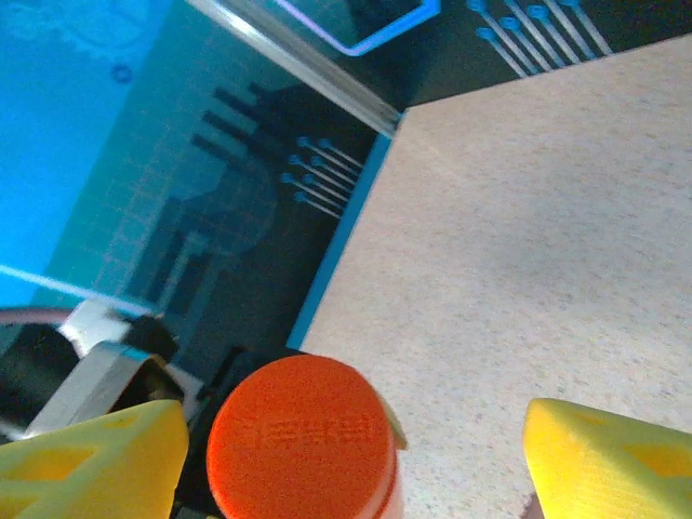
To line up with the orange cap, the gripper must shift left.
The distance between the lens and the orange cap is 85 millimeters.
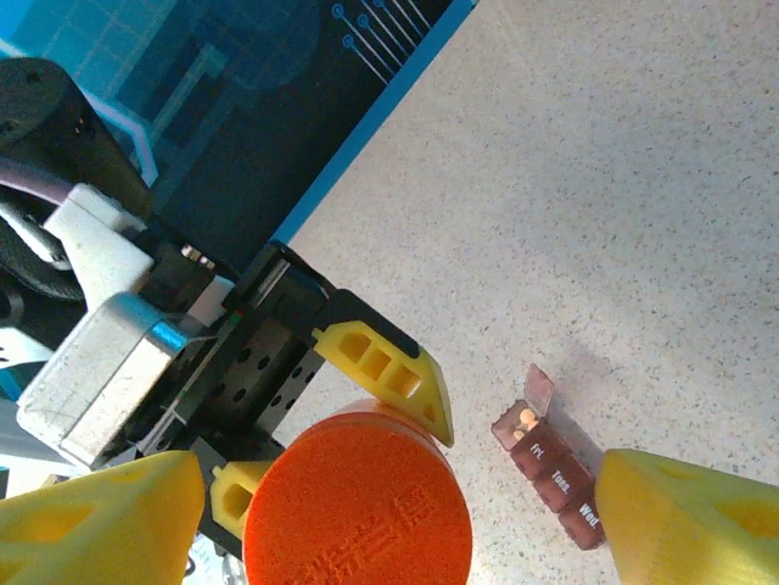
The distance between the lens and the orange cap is 102 millimeters.
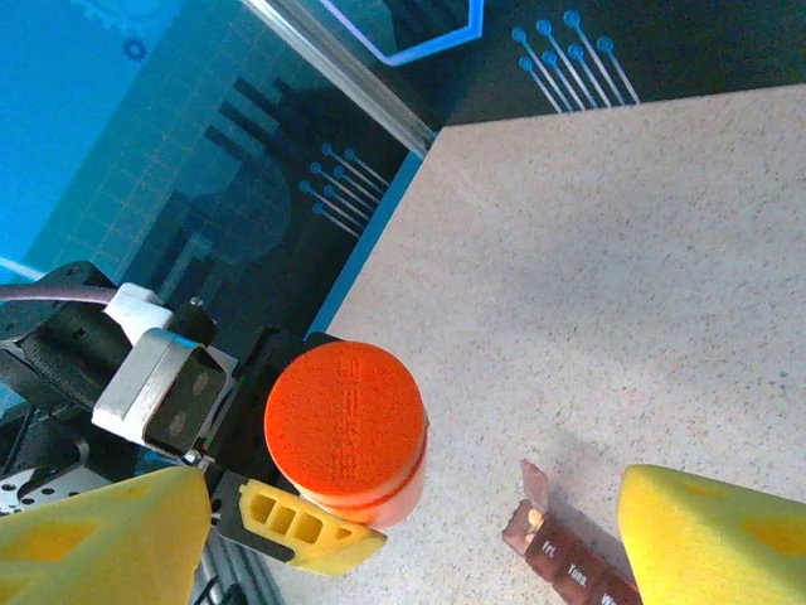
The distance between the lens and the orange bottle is 152 millimeters.
